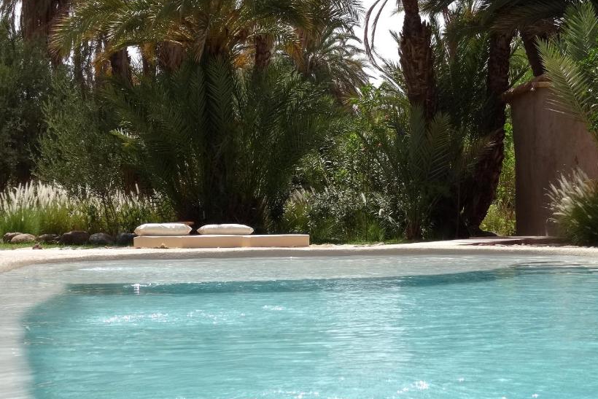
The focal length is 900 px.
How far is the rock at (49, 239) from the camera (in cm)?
1498.4
